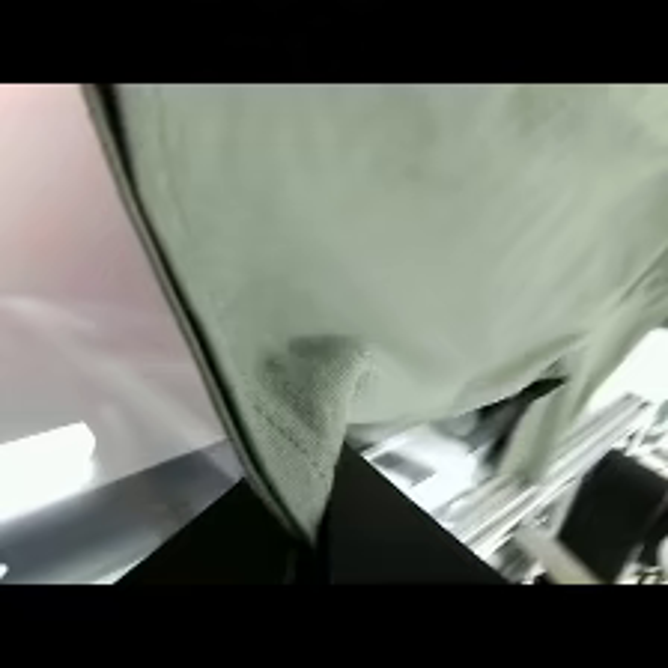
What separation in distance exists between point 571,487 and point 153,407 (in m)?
0.519

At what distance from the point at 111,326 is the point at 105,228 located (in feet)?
0.112

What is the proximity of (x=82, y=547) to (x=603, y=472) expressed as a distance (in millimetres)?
568

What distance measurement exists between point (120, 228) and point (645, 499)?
2.003ft

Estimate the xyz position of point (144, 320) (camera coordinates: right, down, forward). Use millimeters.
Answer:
(-55, -8, 236)

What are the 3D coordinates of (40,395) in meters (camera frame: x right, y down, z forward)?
(-0.083, 0.015, 0.220)

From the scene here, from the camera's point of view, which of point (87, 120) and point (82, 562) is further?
point (82, 562)

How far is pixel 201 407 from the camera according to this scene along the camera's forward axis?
278mm

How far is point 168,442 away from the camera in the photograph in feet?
0.898

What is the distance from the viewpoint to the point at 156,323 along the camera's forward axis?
0.788 feet

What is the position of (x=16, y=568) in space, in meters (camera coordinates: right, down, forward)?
(-0.102, 0.077, 0.246)

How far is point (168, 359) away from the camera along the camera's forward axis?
0.830ft

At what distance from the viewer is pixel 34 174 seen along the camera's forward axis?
0.609 ft

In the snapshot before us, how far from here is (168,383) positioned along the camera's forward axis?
10.17 inches

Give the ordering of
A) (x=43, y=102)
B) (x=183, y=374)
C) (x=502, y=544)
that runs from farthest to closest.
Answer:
(x=502, y=544)
(x=183, y=374)
(x=43, y=102)

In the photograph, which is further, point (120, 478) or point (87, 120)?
point (120, 478)

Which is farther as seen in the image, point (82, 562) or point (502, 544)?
point (502, 544)

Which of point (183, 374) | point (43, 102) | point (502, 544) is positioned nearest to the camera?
point (43, 102)

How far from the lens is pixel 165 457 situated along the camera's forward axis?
0.276m

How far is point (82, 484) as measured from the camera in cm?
25.0

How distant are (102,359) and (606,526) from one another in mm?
593

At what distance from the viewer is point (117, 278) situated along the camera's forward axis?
0.221 m

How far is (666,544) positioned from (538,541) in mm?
168
